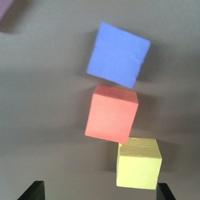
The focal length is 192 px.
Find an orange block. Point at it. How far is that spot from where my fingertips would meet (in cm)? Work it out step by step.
Where the fingertips would meet: at (100, 192), depth ≈ 16.4 cm
Orange block: at (111, 112), depth ≈ 24.8 cm
Ahead = object depth − fingertip depth = 24.8 − 16.4 = 8.4 cm
Right of the fingertips ≈ 0.9 cm
Down from the fingertips ≈ -7.2 cm
Straight-line distance = √(ahead² + right² + down²) = √(8.4² + 0.9² + (-7.2)²) = 11.1 cm
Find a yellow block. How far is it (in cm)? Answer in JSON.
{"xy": [138, 163], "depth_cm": 27.6}
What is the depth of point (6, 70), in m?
0.292
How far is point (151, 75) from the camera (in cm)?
28.3
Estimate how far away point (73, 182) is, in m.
0.373
